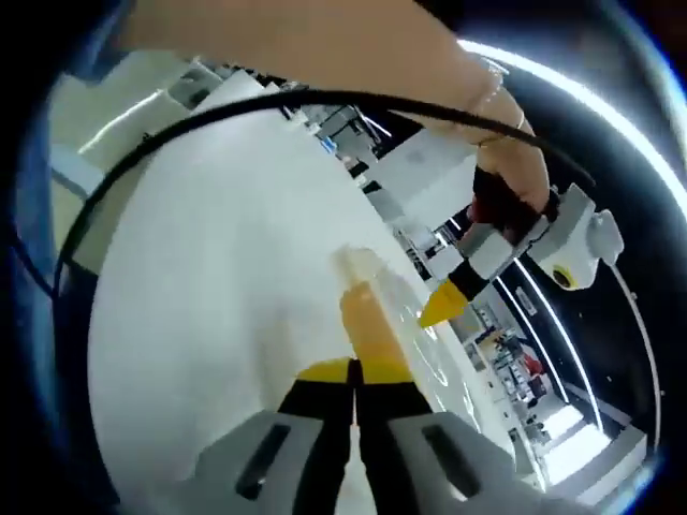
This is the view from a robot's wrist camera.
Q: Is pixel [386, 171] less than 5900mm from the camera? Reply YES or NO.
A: YES
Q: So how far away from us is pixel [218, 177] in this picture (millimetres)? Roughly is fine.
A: 192mm
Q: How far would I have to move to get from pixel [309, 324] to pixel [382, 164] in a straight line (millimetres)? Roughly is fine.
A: 3717mm
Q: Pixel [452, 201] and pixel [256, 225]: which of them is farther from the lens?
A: pixel [452, 201]
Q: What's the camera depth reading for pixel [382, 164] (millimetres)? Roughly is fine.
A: 3488mm
